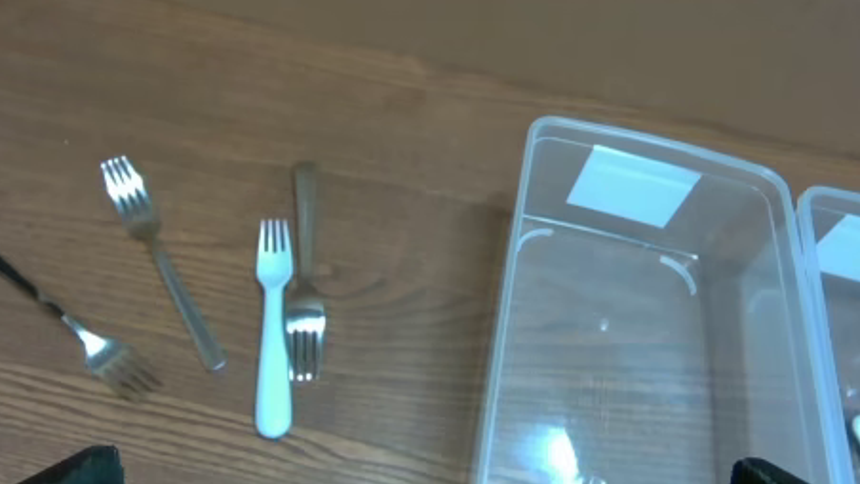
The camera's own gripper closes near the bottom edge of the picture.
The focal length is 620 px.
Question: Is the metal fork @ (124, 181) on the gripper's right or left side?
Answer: For the metal fork @ (124, 181), it's left.

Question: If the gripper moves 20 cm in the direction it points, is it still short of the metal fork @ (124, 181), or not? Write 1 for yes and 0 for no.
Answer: 1

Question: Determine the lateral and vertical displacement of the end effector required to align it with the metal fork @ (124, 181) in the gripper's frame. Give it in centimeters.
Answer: To line the gripper up with the metal fork @ (124, 181) in its own frame, it should move 22.6 cm to the left and 7.7 cm down.

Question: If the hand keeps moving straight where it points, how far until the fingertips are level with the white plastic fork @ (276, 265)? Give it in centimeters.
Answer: 32.6 cm from the fingertips.

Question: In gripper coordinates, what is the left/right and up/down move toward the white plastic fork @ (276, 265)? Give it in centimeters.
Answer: Move 10.9 cm to the left and 12.6 cm down.

